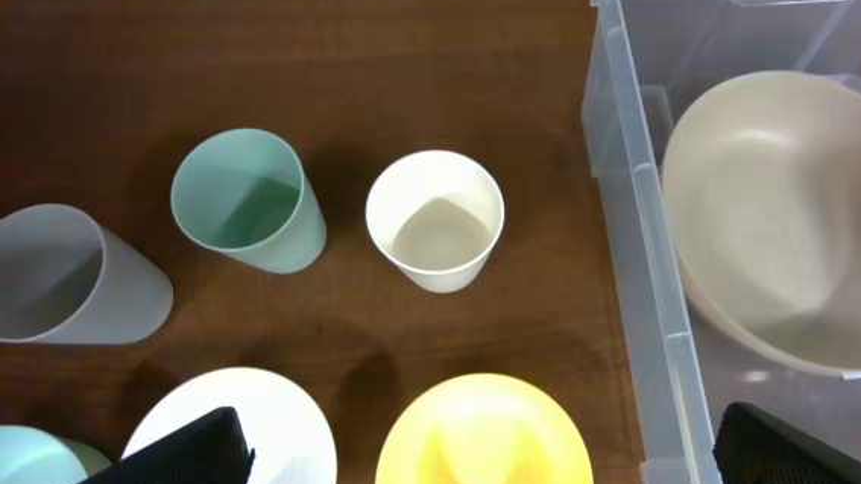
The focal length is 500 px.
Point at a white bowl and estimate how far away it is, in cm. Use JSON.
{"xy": [817, 219], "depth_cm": 36.9}
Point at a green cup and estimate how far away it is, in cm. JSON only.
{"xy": [245, 202], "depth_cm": 34.0}
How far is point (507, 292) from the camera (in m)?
0.351
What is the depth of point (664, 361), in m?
0.219
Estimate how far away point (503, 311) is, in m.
0.346
